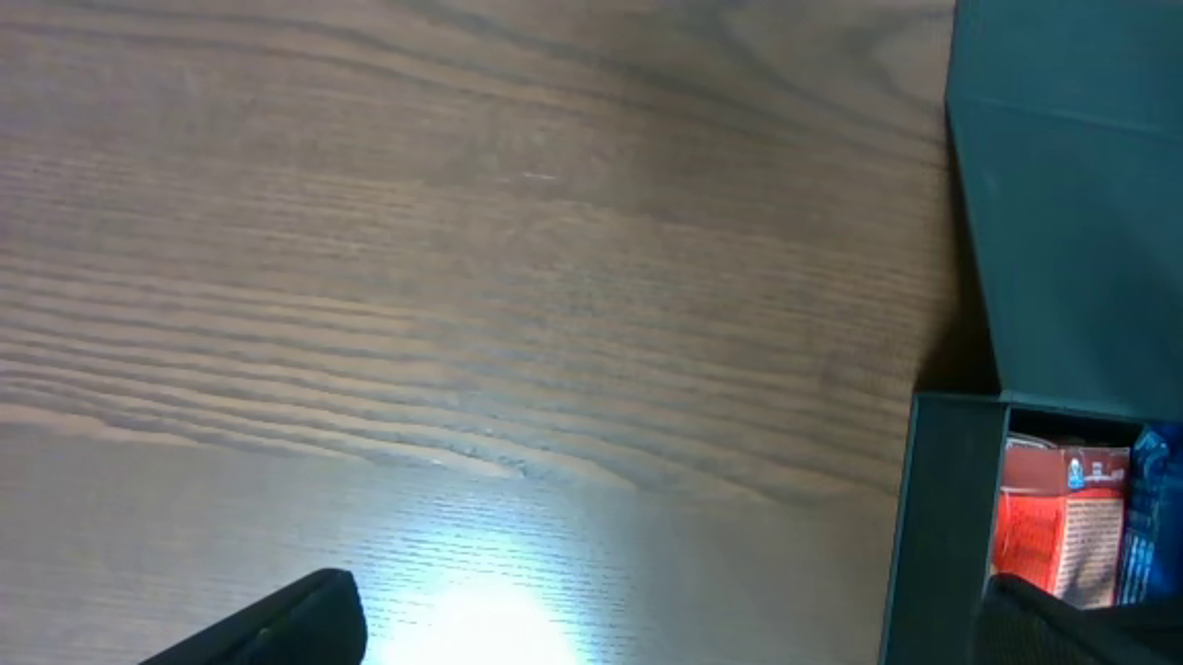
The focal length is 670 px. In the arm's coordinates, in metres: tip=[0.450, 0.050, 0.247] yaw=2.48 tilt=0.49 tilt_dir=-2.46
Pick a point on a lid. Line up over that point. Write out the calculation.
Lid: pixel (1142, 245)
Spot straight below the gripper: (601, 442)
Error right in the image ≈ 0.274 m
Error up in the image ≈ 0.106 m
Image right, in the arm's axes = (cos(yaw), sin(yaw)) = (cos(2.48), sin(2.48)) = (-0.789, 0.614)
Image up, in the arm's axes = (-sin(yaw), cos(yaw)) = (-0.614, -0.789)
Move = error right * image right + error up * image up = 0.274 * (-0.789, 0.614) + 0.106 * (-0.614, -0.789) = (-0.281, 0.085) m
Goal = tip + move = (0.450, 0.050) + (-0.281, 0.085) = (0.169, 0.135) m
Length of the move = sqrt((-0.281)^2 + 0.085^2) = 0.294 m
Lined up already (within 0.02 m)? 0.294 >= 0.02, so no
